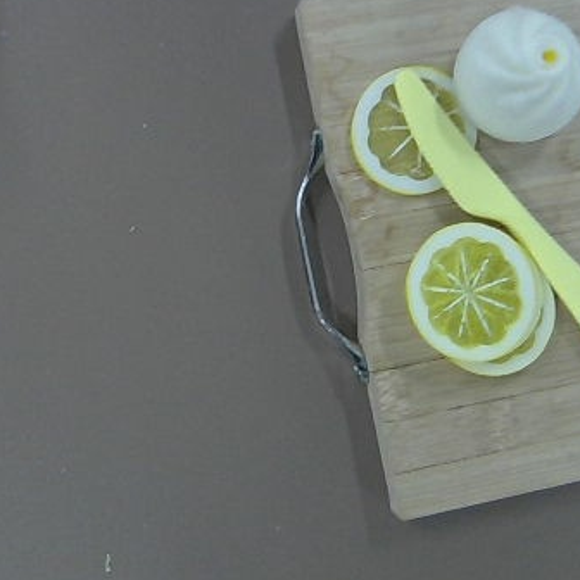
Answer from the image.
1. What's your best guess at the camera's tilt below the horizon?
84 deg
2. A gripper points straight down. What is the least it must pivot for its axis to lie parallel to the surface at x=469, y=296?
88 deg
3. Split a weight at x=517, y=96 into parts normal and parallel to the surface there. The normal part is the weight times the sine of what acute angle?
58 deg
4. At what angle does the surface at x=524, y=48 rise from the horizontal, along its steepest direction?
17 deg
